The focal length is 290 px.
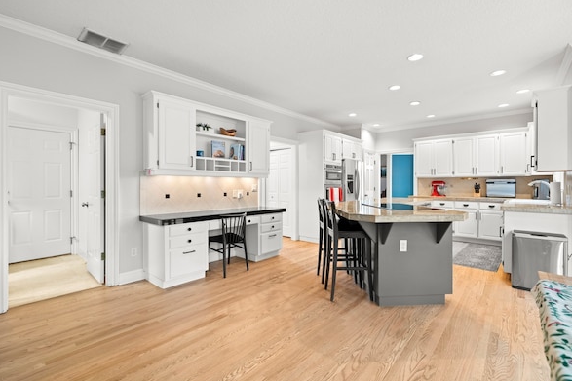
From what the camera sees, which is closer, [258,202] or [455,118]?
[258,202]

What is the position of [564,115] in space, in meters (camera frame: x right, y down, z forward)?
(3.16, -0.85, 3.20)

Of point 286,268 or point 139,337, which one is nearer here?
point 139,337

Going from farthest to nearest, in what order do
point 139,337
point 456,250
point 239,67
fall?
1. point 456,250
2. point 239,67
3. point 139,337

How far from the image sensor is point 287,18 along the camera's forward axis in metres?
2.65

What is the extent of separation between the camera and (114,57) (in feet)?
11.1

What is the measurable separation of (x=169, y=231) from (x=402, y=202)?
325 centimetres

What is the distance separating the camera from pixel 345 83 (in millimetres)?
4331

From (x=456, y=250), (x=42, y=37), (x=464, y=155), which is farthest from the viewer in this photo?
(x=464, y=155)

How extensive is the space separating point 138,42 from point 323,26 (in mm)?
1966

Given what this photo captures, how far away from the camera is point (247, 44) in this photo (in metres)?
3.16

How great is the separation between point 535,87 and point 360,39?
132 inches

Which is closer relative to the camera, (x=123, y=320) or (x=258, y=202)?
(x=123, y=320)

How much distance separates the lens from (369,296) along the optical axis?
301 centimetres

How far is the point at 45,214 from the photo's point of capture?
4.68m

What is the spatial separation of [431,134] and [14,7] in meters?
7.26

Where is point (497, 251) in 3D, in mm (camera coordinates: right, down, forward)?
(3809, 1103, 5104)

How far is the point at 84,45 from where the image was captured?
3132 millimetres

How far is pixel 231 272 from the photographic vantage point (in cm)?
403

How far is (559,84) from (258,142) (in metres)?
4.44

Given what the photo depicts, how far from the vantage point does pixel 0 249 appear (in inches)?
108

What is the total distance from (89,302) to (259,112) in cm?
379

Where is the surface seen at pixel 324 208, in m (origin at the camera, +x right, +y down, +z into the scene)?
(0.46, 0.21, 3.40)
